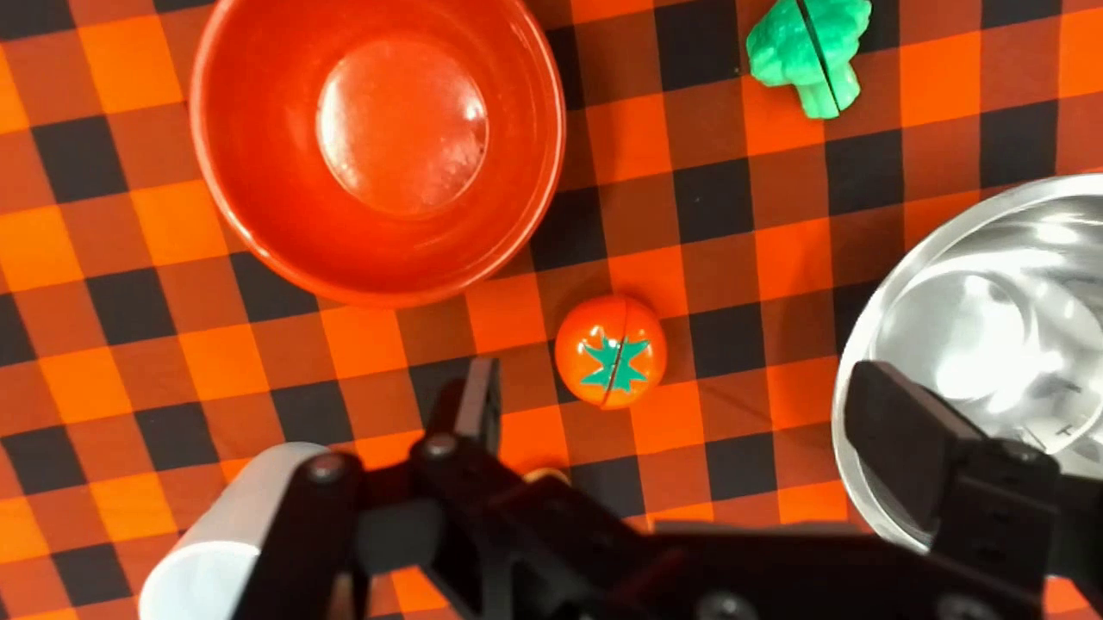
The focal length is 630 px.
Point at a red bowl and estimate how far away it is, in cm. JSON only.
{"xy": [401, 129], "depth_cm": 32.7}
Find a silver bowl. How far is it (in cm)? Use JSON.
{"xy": [956, 331], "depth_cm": 35.4}
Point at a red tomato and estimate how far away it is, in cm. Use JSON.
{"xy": [612, 353], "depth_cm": 31.5}
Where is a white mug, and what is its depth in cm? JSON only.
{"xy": [233, 512], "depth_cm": 30.6}
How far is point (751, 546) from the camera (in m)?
0.095
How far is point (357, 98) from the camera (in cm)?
32.3
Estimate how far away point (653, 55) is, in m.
0.319
